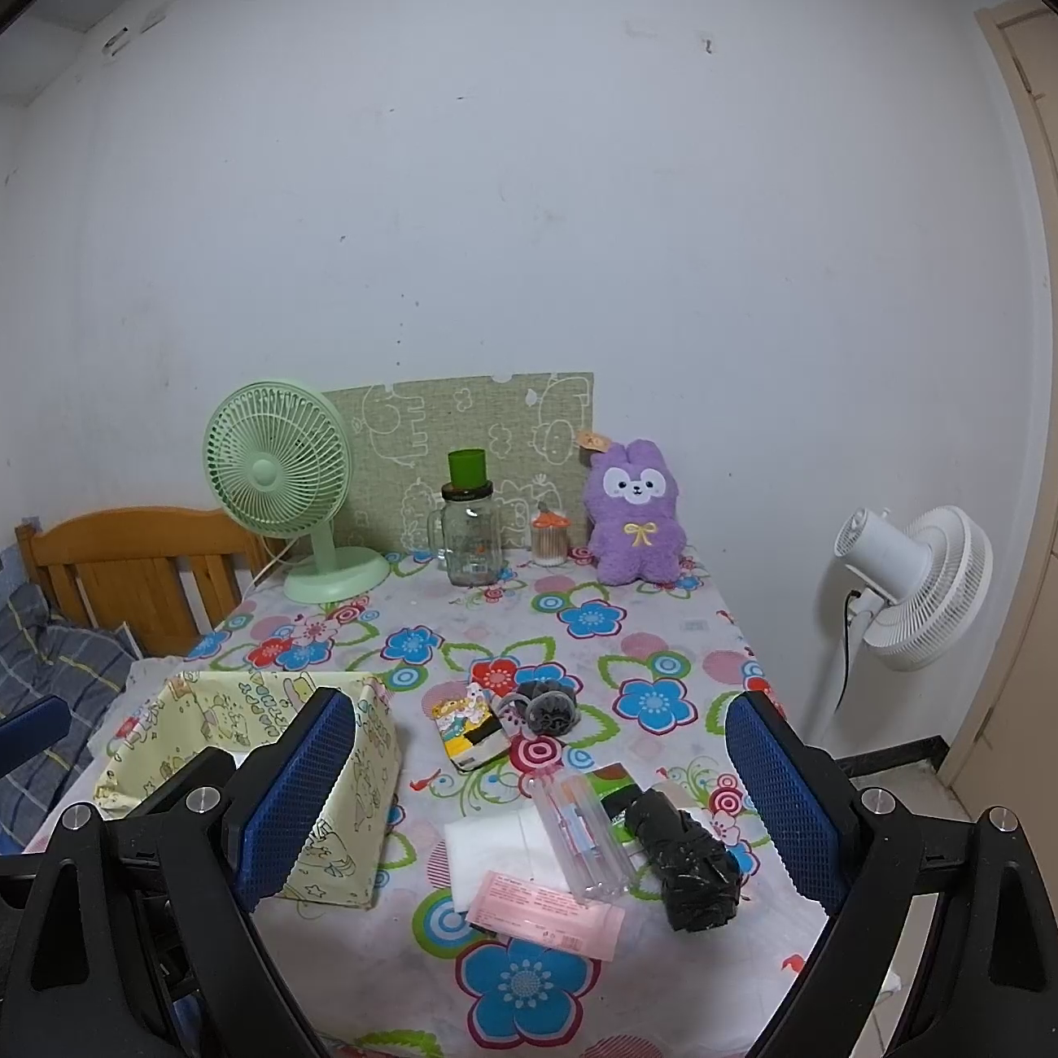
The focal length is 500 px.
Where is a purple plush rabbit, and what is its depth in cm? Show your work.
Pixel: (631, 494)
Endpoints: (592, 517), (675, 509)
Apparent size = √((675 - 592)² + (517 - 509)²) = 83 px
Real size ≈ 12.2 cm
Depth = focal length · real size / apparent size = 500 · 12.2 / 83 = 73.5 cm
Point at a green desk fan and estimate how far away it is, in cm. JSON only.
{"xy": [278, 465], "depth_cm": 55.6}
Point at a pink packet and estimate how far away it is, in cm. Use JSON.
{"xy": [509, 905], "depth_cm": 25.7}
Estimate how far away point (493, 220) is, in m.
0.64
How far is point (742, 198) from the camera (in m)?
0.60
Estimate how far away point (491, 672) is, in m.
0.52
